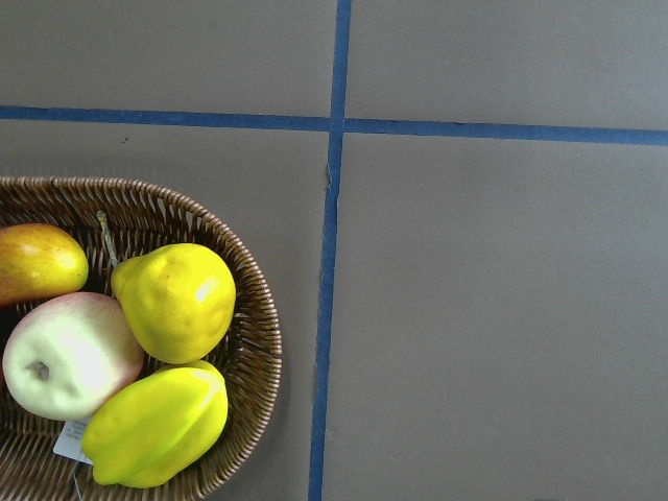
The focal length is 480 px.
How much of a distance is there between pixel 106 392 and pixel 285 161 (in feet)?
0.64

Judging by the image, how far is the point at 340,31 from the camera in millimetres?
348

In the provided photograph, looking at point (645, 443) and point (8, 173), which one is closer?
point (645, 443)

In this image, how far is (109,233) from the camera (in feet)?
1.12

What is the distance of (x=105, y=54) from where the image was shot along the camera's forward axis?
14.21 inches

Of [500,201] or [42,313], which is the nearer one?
[42,313]

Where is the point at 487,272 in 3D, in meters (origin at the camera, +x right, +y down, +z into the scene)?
(0.110, 0.017, 0.348)

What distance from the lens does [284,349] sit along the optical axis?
0.36 m

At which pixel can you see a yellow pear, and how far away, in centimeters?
(175, 301), 28.1 centimeters

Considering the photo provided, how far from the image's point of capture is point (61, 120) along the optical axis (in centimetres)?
36.5

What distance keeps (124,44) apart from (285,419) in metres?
0.30

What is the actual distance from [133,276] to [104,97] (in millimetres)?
157

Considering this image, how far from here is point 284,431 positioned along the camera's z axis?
0.36 meters

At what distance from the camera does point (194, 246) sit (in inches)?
12.00

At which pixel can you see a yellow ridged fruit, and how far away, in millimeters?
(158,426), 294 millimeters

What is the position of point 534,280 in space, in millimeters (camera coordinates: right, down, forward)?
(143, 22, 346)

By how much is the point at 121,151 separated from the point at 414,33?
232 mm

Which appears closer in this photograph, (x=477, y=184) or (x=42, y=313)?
(x=42, y=313)

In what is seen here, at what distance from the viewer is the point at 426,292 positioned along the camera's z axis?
0.35 meters
